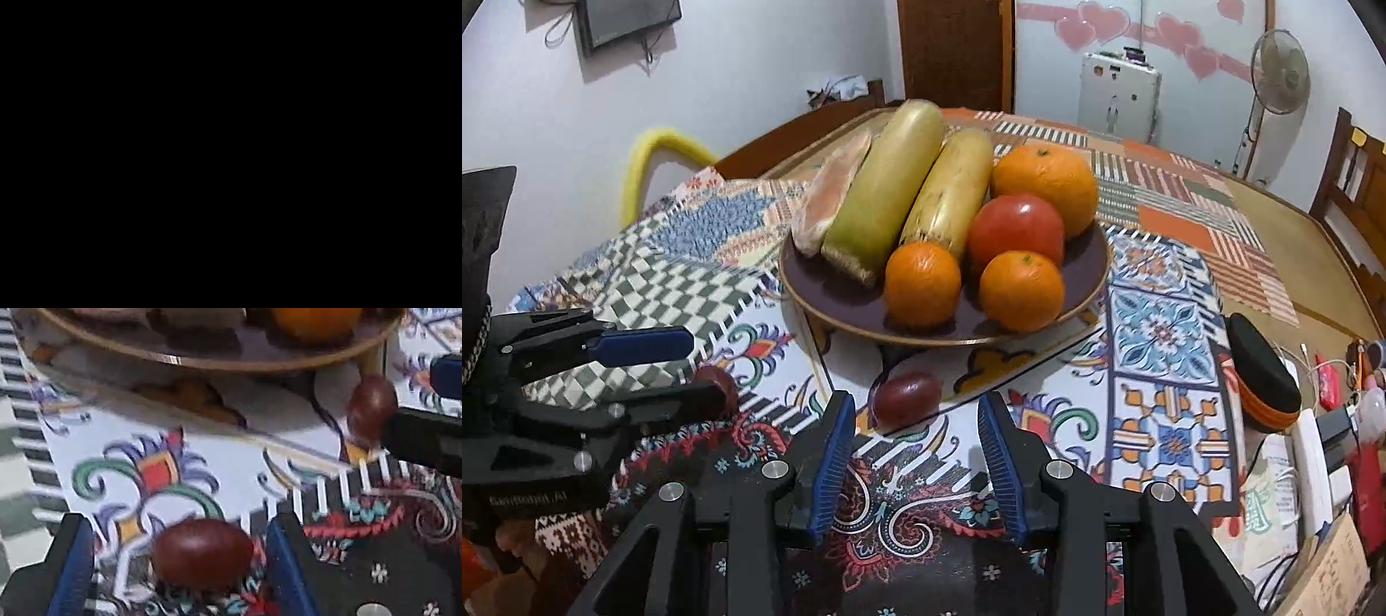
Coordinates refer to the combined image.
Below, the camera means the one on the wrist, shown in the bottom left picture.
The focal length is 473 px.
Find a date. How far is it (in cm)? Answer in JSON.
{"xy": [203, 556], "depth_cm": 11.9}
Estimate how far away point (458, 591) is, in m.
0.128
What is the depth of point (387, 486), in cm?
15.7
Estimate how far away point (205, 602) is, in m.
0.124
